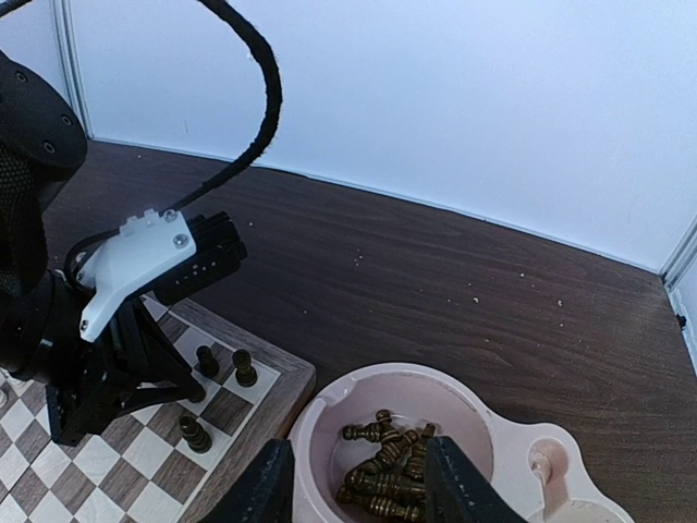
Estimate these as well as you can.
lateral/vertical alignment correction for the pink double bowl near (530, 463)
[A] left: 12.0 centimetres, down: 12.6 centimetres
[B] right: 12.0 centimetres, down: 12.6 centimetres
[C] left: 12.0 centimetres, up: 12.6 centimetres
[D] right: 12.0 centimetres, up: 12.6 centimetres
B
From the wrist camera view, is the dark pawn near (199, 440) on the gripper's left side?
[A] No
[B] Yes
B
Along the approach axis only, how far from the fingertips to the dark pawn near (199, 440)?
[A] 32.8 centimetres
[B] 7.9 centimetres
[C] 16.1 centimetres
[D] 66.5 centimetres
B
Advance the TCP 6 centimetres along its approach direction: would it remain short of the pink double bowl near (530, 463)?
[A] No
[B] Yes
B
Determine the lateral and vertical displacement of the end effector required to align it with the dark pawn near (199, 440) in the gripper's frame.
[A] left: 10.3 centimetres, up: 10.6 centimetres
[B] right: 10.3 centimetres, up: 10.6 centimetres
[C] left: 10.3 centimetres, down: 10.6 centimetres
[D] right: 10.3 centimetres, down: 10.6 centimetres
C
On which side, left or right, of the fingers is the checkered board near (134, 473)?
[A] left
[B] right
A
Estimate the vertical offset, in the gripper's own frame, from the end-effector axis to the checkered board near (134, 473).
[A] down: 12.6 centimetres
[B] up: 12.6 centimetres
A
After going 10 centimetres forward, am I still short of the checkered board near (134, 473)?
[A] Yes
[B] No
B
